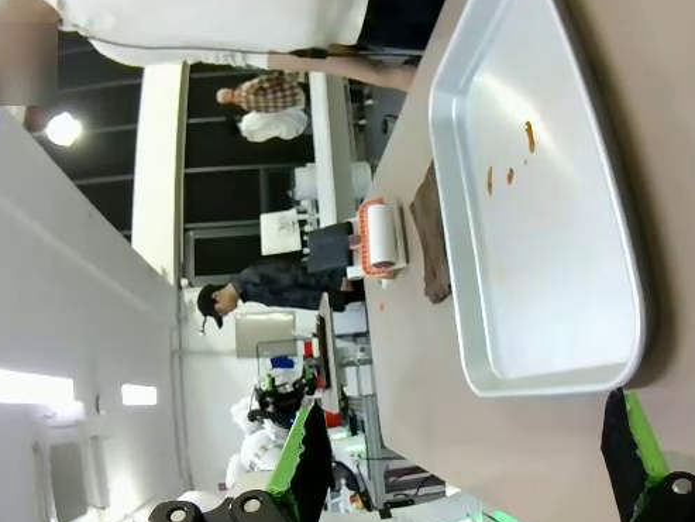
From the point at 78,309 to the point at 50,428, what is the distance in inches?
38.03

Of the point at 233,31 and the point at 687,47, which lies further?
the point at 233,31

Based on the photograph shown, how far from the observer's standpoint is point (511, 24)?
1.351 feet

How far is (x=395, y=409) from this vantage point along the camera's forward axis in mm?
1031

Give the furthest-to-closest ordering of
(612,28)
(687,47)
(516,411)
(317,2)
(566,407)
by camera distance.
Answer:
(317,2) → (516,411) → (566,407) → (612,28) → (687,47)

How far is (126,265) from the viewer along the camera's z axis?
174.77 inches

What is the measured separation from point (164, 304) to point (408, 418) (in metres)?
5.244

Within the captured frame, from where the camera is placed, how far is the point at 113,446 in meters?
3.419

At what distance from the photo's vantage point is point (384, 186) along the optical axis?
3.308 ft

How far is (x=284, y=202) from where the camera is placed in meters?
6.421

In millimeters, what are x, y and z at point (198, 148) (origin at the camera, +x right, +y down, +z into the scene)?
(-1891, -1411, 6217)

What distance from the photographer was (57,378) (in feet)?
8.998

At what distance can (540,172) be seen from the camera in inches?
15.37

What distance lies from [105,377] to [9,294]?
4.628 feet

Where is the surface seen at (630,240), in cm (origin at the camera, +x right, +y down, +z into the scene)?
(15.8, -1.1, 25.7)

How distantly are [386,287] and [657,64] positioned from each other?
0.836 m

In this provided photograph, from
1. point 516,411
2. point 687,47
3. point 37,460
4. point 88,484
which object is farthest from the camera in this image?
point 88,484

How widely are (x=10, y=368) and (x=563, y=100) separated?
275.1cm

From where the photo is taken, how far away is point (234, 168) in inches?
248.51

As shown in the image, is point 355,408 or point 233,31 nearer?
point 233,31

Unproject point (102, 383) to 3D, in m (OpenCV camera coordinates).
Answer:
(-1.825, 0.901, 3.461)

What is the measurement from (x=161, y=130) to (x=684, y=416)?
6408 millimetres

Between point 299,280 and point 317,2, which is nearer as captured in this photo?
point 317,2
